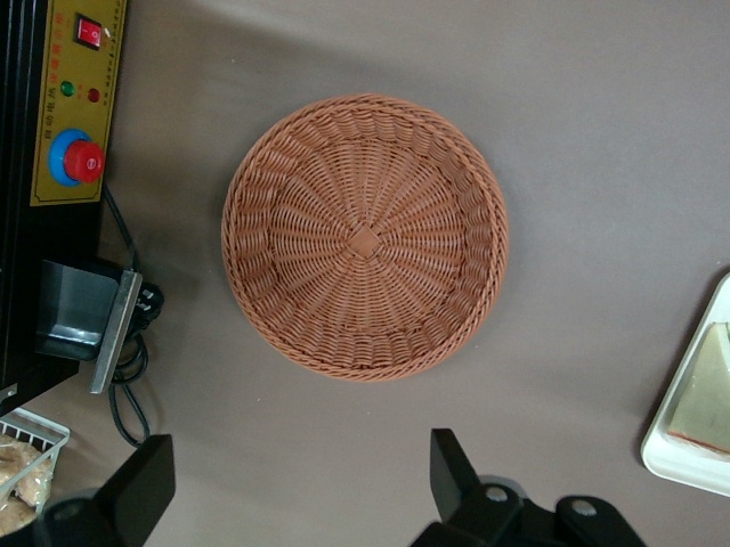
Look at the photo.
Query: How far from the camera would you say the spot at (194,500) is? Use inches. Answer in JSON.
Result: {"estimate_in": 24.0}
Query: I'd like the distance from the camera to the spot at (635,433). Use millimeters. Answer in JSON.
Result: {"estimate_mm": 523}
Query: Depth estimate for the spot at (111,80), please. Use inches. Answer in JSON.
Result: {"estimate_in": 18.2}
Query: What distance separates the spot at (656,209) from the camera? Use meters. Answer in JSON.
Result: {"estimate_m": 0.466}
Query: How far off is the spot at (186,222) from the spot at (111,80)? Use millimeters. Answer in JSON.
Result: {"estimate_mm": 164}
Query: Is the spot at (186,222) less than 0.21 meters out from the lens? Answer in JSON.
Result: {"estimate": false}
